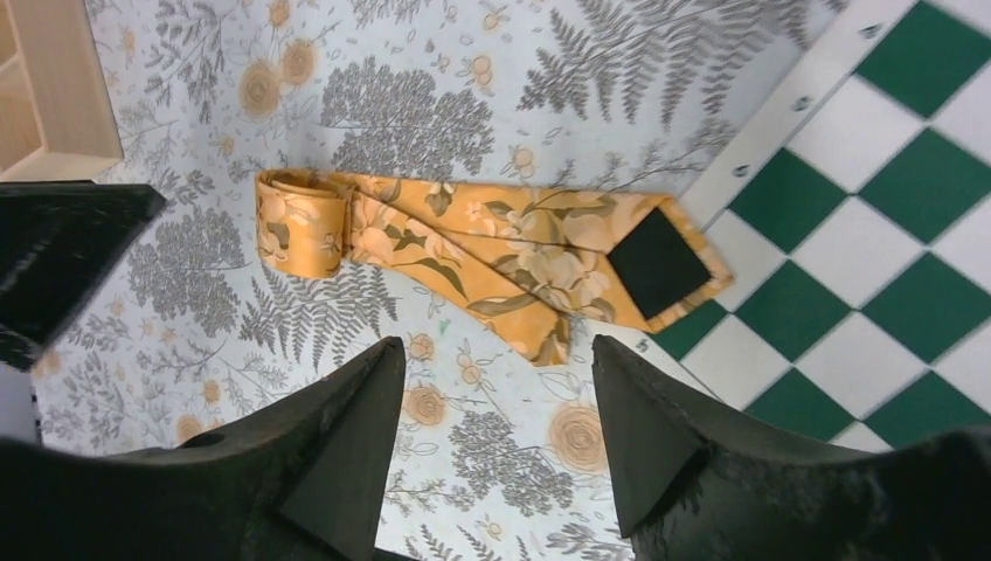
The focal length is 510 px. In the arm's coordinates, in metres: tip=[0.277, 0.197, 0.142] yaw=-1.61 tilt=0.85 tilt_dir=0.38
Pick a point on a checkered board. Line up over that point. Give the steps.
Checkered board: at (837, 201)
Going straight down, the gripper lands at: (607, 292)
Offset right in the image ≈ 0.102 m
Offset up in the image ≈ 0.046 m
Image right, in the arm's axes = (cos(yaw), sin(yaw)) = (cos(-1.61), sin(-1.61)) = (-0.039, -0.999)
Image up, in the arm's axes = (-sin(yaw), cos(yaw)) = (0.999, -0.039)
Move = offset right * image right + offset up * image up = 0.102 * (-0.039, -0.999) + 0.046 * (0.999, -0.039) = (0.042, -0.104) m
New position = tip + move = (0.277, 0.197) + (0.042, -0.104) = (0.319, 0.093) m
Length of the move = sqrt(0.042^2 + (-0.104)^2) = 0.112 m
Lined up to begin with (within 0.02 m)? 0.112 >= 0.02, so no
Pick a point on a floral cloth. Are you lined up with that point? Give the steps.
Floral cloth: at (504, 246)
Going straight down, the gripper lands at: (607, 292)
Offset right in the image ≈ -0.062 m
Offset up in the image ≈ 0.024 m
Image right, in the arm's axes = (cos(yaw), sin(yaw)) = (cos(-1.61), sin(-1.61)) = (-0.039, -0.999)
Image up, in the arm's axes = (-sin(yaw), cos(yaw)) = (0.999, -0.039)
Move = offset right * image right + offset up * image up = -0.062 * (-0.039, -0.999) + 0.024 * (0.999, -0.039) = (0.026, 0.061) m
New position = tip + move = (0.277, 0.197) + (0.026, 0.061) = (0.303, 0.258) m
Length of the move = sqrt(0.026^2 + 0.061^2) = 0.066 m
Lined up (within 0.02 m)? 0.066 >= 0.02, so no
